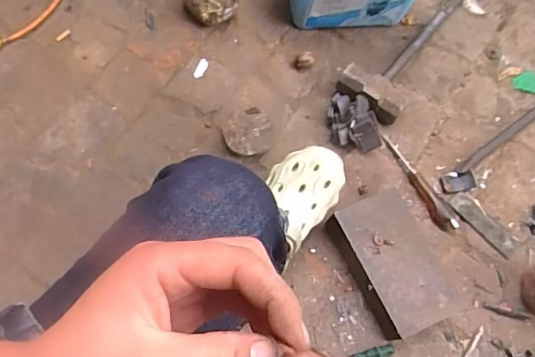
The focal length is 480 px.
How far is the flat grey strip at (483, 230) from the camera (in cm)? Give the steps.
Edge pixels: (445, 195), (510, 257)
Real span ≈ 14.9 cm
Apparent span = √((510 − 445)² + (257 − 195)²) = 90 px
Distance from the camera = focal length × real span / apparent span = 480 × 14.9 / 90 = 79.5 cm
